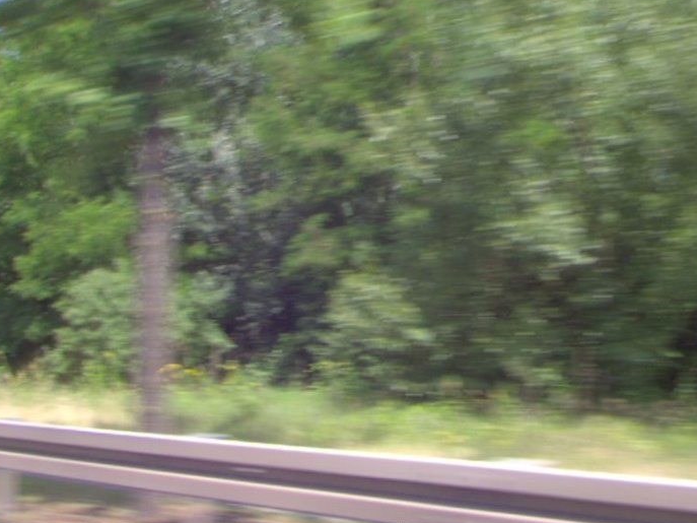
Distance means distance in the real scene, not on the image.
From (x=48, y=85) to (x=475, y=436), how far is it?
6316mm

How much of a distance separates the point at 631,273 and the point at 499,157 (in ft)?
8.19

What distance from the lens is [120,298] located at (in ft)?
57.6

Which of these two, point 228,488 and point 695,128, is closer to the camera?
point 228,488

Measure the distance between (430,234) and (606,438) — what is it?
224 inches

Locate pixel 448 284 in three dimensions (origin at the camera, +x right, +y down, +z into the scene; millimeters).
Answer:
(1188, 272, 12043)

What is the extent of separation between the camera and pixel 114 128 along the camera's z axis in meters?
6.34

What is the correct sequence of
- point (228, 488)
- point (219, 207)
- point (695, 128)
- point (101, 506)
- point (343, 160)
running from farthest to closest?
point (219, 207), point (343, 160), point (695, 128), point (101, 506), point (228, 488)

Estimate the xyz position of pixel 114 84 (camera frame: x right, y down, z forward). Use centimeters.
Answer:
(-159, -114, 672)

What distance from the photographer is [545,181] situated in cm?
1081

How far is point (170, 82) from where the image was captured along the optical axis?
6.60m

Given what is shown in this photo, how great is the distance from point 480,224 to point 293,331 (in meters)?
6.66

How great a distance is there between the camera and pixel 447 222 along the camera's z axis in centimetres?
1457

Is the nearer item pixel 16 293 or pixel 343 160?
pixel 343 160

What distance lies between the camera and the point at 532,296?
1312 centimetres

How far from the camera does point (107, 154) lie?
7413mm

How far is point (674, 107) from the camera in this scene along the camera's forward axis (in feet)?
34.3

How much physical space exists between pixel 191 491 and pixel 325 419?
6762 millimetres

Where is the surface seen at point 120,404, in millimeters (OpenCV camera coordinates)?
(-3192, 1921, 13642)

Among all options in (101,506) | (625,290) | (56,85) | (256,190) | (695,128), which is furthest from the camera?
(256,190)

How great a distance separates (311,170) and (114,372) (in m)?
4.82

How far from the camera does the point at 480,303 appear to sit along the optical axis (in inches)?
521
